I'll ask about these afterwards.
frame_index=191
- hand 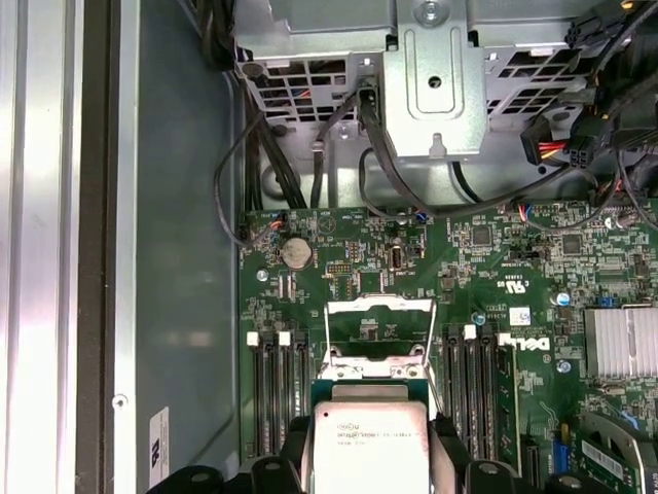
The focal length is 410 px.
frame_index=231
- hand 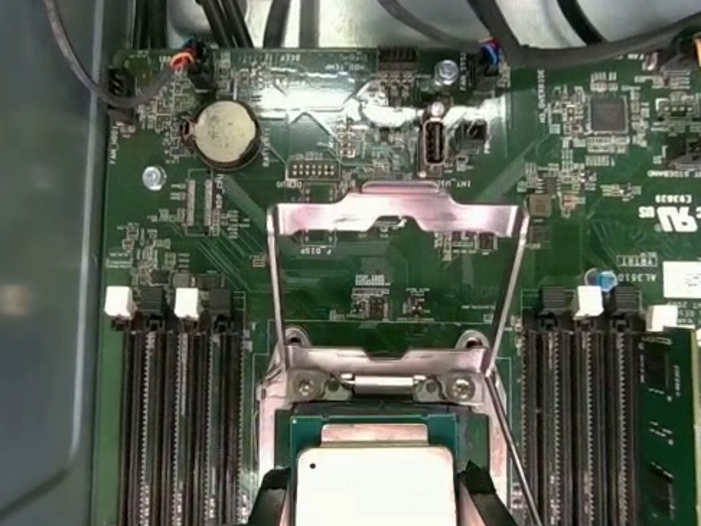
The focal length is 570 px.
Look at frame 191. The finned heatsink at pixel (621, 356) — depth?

24.9cm

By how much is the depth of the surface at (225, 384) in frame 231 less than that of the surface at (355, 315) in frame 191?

9.3cm

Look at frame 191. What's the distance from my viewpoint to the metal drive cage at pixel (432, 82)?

19.4cm

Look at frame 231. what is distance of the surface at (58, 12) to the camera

14.6cm

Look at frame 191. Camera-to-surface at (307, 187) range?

29.3cm

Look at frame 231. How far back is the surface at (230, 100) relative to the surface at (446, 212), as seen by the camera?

5.0cm

